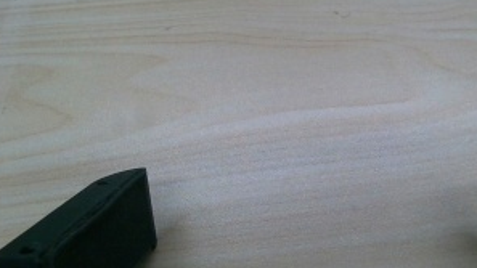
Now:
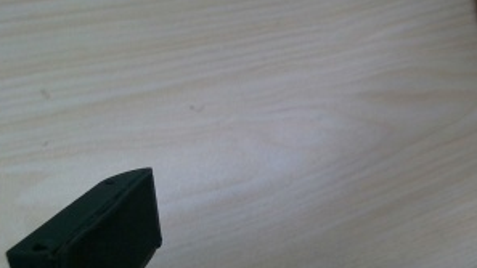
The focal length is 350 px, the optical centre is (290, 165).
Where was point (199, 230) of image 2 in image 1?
[337, 148]
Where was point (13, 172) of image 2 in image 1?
[130, 51]
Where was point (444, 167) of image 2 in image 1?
out of view
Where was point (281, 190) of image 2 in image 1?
[446, 120]
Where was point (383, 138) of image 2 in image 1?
out of view
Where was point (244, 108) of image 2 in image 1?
[401, 21]
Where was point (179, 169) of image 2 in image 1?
[316, 76]
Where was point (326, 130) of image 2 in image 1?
out of view
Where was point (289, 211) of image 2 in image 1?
[456, 146]
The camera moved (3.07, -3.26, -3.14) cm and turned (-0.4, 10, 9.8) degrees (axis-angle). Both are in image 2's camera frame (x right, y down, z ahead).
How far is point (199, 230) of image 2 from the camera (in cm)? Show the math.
In image 1: (337, 148)
Lens distortion: small
Corrected for the turn = (337, 148) rotated by (0.4, -10, -9.8) degrees = (272, 143)
Shift in y = 143 - 230 = -87 px
Pixels from centre = 143 - 165 = -22 px
Depth = (focal length × move down - pixels from centre × move ahead) / shift = (350 × (-3.26) - (-22) × (-3.14)) / (-87) = (-1141 - 69.08) / (-87) = -1210.08 / (-87) = 13.9 cm
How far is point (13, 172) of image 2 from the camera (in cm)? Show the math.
In image 1: (130, 51)
Lens distortion: small
Corrected for the turn = (130, 51) rotated by (0.4, -10, -9.8) degrees = (28, 73)
Shift in y = 73 - 172 = -99 px
Pixels from centre = 73 - 165 = -92 px
Depth = (focal length × move down - pixels from centre × move ahead) / shift = (350 × (-3.26) - (-92) × (-3.14)) / (-99) = (-1141 - 288.88) / (-99) = -1429.88 / (-99) = 14.4 cm
